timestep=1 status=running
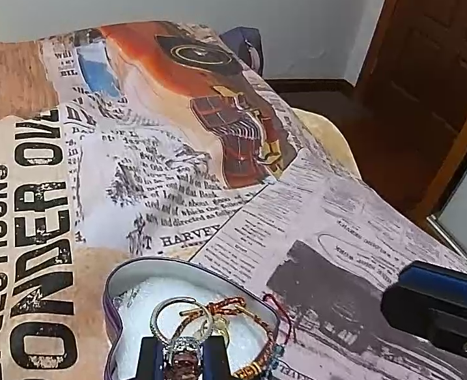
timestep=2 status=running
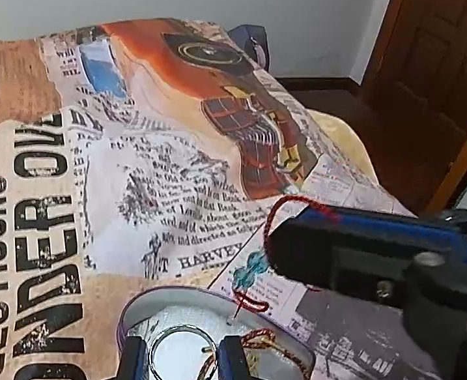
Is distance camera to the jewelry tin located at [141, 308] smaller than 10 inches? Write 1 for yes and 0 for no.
1

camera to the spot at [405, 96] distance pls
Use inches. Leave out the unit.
75.8

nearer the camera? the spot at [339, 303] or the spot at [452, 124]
spot at [339, 303]

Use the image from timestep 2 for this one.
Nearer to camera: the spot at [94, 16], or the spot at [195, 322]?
spot at [195, 322]

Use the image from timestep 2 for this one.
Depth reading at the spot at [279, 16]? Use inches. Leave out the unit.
66.9

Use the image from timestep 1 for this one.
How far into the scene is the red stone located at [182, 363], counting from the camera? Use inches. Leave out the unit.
7.3

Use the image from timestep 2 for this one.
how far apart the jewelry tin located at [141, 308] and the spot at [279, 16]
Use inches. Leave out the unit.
68.8

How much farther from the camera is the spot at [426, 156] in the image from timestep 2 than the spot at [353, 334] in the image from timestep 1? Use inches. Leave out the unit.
64.2

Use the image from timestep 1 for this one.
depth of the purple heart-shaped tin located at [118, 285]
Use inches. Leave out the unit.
8.6

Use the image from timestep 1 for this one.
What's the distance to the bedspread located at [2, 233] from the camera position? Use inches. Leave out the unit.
9.6

